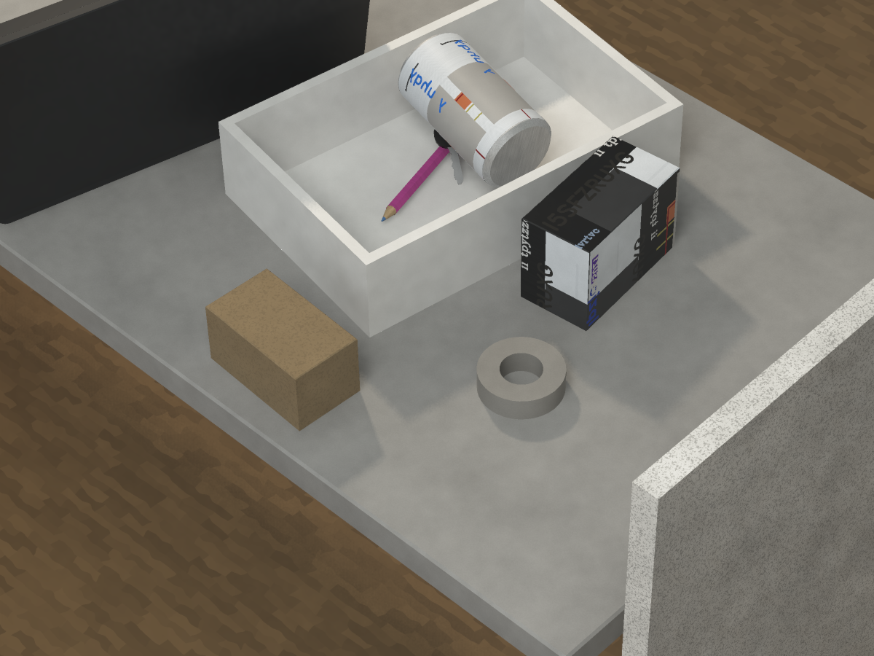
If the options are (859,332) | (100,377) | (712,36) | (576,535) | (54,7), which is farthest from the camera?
(712,36)

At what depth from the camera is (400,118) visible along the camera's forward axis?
205.6 cm

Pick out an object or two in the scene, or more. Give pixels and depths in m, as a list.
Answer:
- laptop (146, 82): 1.934 m

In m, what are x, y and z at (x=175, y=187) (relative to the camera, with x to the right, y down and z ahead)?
(-0.208, -0.112, 2.005)

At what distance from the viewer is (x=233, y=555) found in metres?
2.952

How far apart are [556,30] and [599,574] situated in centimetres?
52.3

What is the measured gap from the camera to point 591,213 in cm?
185.6

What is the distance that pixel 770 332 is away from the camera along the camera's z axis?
1882mm

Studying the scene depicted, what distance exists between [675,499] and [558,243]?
0.397m

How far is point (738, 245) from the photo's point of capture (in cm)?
194.8

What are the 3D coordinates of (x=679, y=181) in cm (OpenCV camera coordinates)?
(19.3, -11.6, 200.1)

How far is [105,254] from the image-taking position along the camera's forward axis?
1952 millimetres

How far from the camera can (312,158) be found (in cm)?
202.3

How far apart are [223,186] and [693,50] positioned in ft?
5.587

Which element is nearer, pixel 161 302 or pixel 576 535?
pixel 576 535

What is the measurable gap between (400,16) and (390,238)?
281 millimetres

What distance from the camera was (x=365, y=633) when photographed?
9.406 ft

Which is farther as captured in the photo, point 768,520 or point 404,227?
point 404,227
